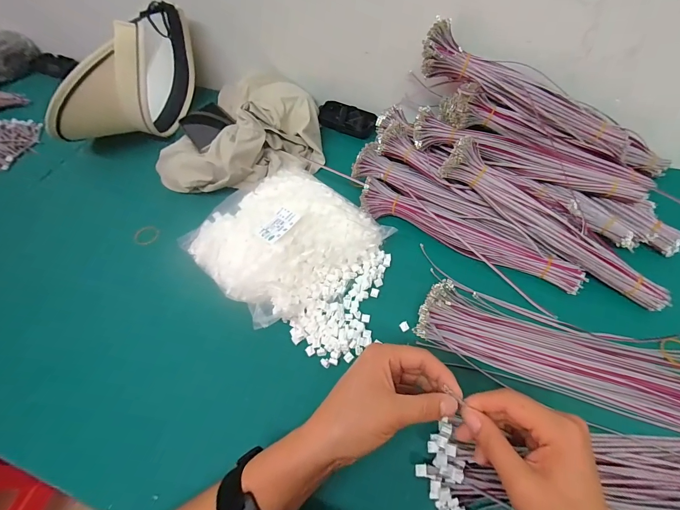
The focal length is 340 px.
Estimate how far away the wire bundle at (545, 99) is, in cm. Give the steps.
Opposite edges: (426, 33), (659, 175)
True span ≈ 36.4 cm
Span in pixels = √((659 − 426)² + (175 − 33)²) = 273 px
Depth = focal length × true span ÷ span in pixels = 340 × 36.4 ÷ 273 = 45.3 cm
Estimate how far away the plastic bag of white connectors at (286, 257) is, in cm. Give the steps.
Opposite edges: (224, 295), (336, 191)
True span ≈ 19.6 cm
Span in pixels = √((336 − 224)² + (295 − 191)²) = 153 px
Depth = focal length × true span ÷ span in pixels = 340 × 19.6 ÷ 153 = 43.6 cm
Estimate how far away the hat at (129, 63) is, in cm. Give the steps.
Opposite edges: (51, 97), (193, 97)
True span ≈ 23.3 cm
Span in pixels = 193 − 51 = 142 px
Depth = focal length × true span ÷ span in pixels = 340 × 23.3 ÷ 142 = 55.8 cm
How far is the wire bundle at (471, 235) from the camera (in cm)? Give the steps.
Opposite edges: (362, 193), (581, 287)
True span ≈ 30.8 cm
Span in pixels = √((581 − 362)² + (287 − 193)²) = 238 px
Depth = focal length × true span ÷ span in pixels = 340 × 30.8 ÷ 238 = 44.0 cm
